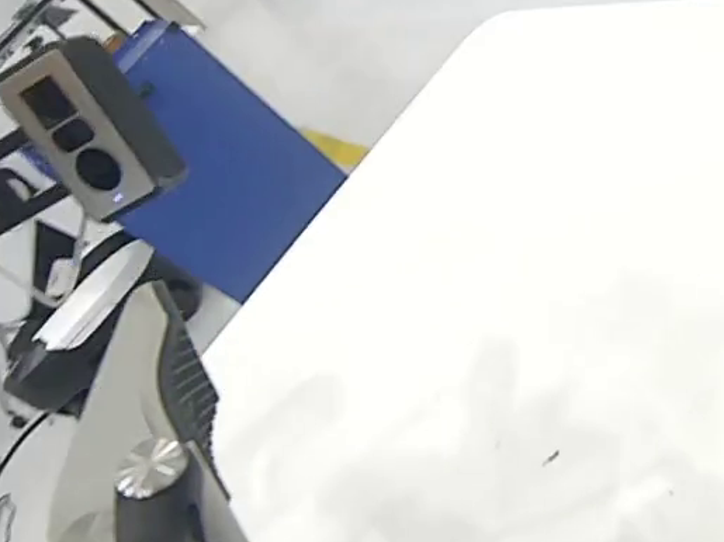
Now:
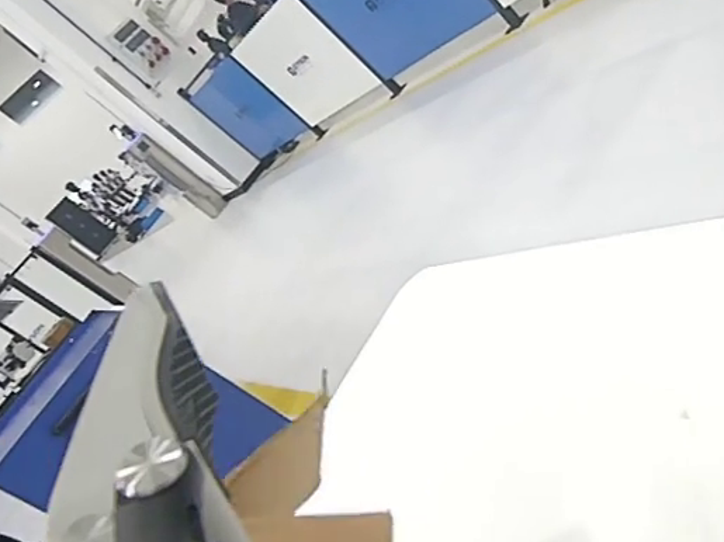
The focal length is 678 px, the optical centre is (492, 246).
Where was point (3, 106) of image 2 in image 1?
out of view
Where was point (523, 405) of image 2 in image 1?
[591, 158]
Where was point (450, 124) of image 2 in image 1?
out of view
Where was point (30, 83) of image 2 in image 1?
out of view
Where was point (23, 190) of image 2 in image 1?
out of view
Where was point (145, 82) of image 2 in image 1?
out of view
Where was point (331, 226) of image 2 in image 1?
out of view
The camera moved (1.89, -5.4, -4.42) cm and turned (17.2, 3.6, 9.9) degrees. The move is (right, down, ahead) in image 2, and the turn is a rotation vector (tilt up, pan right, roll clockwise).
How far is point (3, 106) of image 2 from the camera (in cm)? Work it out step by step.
Same point in image 1: out of view, so can't triangulate
Depth ≈ 538.2 cm
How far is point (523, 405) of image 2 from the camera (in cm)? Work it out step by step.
Same point in image 1: (591, 158)
Lens distortion: small
With the camera's turn undone = (591, 158) rotated by (-17.2, -3.6, -9.9) degrees = (549, 350)
Shift in y = 350 - 405 = -55 px
Pixels from centre = 350 - 246 = 104 px
Depth = (focal length × move down - pixels from centre × move ahead) / shift = (678 × (-5.4) - 104 × (-4.42)) / (-55) = (-3661.2 - (-459.68)) / (-55) = -3201.52 / (-55) = 58.2 cm
